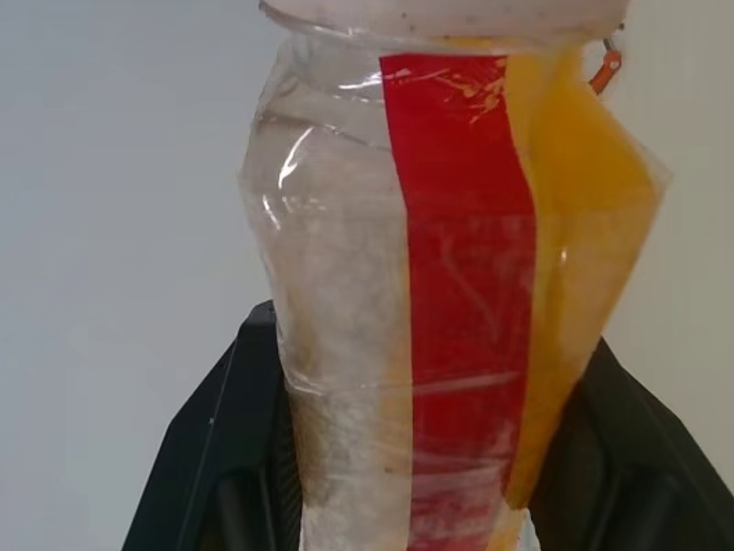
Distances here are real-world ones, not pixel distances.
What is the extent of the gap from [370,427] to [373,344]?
0.038 ft

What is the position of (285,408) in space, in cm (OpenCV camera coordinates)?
(-1.0, 1.6, 6.8)

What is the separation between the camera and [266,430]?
0.203 ft

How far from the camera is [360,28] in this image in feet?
0.195

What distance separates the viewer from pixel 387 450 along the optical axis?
6.8 centimetres

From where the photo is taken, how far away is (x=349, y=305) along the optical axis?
0.060 metres

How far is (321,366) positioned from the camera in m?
0.064

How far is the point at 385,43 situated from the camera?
0.059 m

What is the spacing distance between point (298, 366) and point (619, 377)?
0.039 meters

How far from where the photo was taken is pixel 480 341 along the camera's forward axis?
60 millimetres

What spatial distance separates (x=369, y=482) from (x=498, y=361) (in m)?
0.024

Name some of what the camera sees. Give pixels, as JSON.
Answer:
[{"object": "drink", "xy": [584, 231]}]

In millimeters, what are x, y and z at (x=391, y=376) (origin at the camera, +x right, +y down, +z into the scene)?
(3, 11, 63)

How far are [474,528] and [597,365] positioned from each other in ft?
0.092

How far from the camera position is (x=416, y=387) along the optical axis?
63 millimetres
